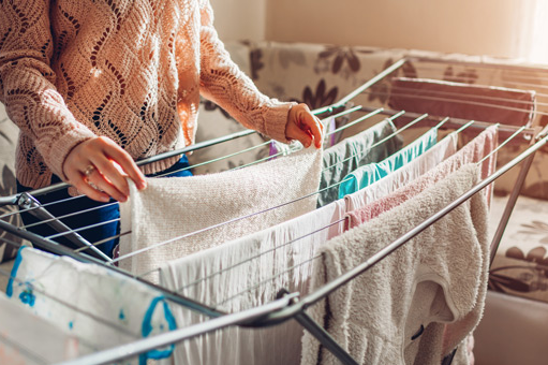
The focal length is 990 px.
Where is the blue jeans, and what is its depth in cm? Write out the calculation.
Location: (87, 216)
Edge pixels: (27, 229), (190, 175)
Size in the image = √((190 - 27)² + (229 - 175)²) = 172 px
Actual size ≈ 37.9 cm
Distance from the camera = focal length × actual size / size in the image = 990 × 37.9 / 172 = 218.1 cm
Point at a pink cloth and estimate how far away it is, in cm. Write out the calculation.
Location: (434, 177)
Edge pixels: (344, 224), (498, 142)
Size in the image = √((498 - 344)² + (224 - 142)²) = 174 px
Actual size ≈ 40.6 cm
Distance from the camera = focal length × actual size / size in the image = 990 × 40.6 / 174 = 231.0 cm
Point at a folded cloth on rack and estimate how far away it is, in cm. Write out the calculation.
Location: (212, 208)
Edge pixels: (120, 241), (320, 170)
Size in the image = √((320 - 120)² + (241 - 170)²) = 212 px
Actual size ≈ 42.8 cm
Distance from the camera = focal length × actual size / size in the image = 990 × 42.8 / 212 = 199.9 cm
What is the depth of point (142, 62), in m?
2.12
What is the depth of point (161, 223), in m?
1.94
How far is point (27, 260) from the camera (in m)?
1.79
